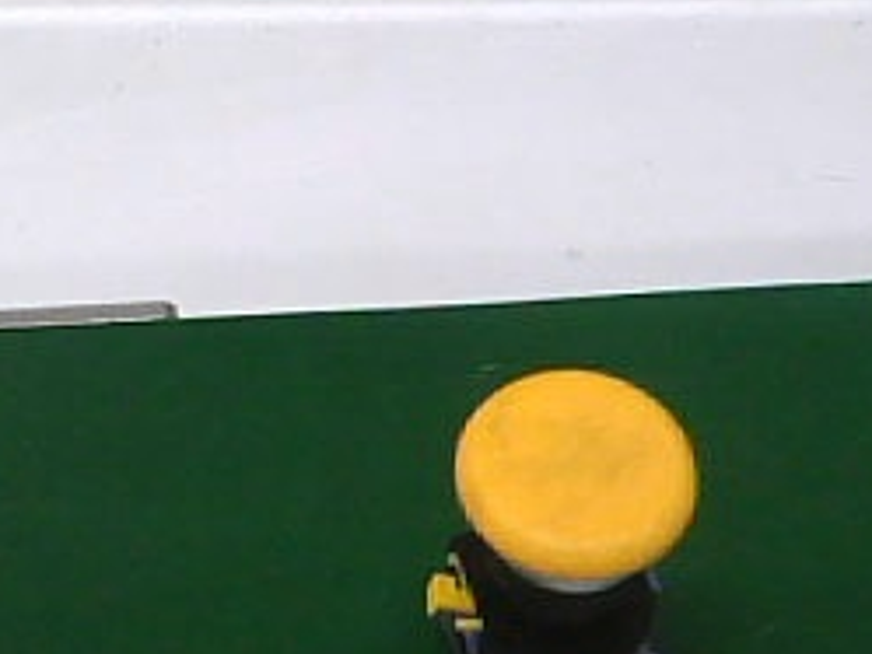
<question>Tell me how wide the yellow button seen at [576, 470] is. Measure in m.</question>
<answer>0.037 m.</answer>
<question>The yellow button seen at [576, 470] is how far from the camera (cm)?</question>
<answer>27.1 cm.</answer>
